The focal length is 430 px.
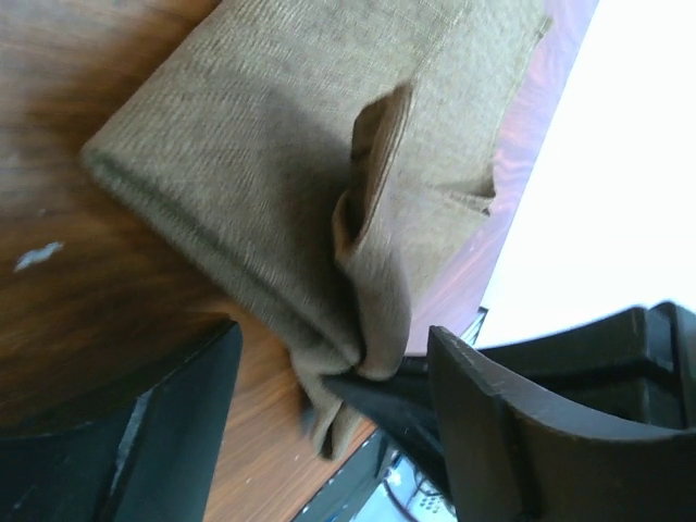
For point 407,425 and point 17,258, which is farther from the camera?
point 407,425

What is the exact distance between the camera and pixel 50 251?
88 millimetres

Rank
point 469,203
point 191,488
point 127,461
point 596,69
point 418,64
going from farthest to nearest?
point 596,69, point 469,203, point 418,64, point 191,488, point 127,461

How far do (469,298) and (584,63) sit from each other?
1.257 feet

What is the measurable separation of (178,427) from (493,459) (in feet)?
0.221

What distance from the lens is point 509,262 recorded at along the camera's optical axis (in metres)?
0.722

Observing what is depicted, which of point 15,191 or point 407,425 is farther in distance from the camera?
point 407,425

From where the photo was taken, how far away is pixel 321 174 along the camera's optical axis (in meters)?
0.141

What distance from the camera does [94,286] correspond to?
0.099 m

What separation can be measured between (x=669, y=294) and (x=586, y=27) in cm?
39.0

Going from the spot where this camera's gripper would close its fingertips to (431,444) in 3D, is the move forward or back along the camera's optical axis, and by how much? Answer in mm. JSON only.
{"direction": "forward", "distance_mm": 22}

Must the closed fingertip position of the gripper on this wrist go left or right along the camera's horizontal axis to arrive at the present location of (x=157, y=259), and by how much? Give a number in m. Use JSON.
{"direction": "left", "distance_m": 0.044}

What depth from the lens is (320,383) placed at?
0.631 feet

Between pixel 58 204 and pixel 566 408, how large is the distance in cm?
10.7

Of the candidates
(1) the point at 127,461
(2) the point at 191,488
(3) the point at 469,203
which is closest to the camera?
(1) the point at 127,461

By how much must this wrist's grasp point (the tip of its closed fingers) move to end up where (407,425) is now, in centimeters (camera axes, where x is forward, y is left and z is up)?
(2.3, -2.9, -4.1)

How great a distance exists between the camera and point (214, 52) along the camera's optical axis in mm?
98

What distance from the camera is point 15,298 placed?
0.280ft

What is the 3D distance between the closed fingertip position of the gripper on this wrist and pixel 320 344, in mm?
20

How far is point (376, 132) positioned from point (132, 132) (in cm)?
6.6

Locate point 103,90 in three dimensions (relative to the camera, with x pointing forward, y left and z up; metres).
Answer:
(0.084, 0.051, 0.035)

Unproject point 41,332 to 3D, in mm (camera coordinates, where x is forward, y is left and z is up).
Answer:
(93, 69, -15)

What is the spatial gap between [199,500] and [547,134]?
66.5cm

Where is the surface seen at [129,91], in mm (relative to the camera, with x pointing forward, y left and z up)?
(89, 48, 37)

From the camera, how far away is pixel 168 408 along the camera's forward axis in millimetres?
89

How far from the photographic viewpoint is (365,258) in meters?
0.128

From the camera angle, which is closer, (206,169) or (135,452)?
(135,452)
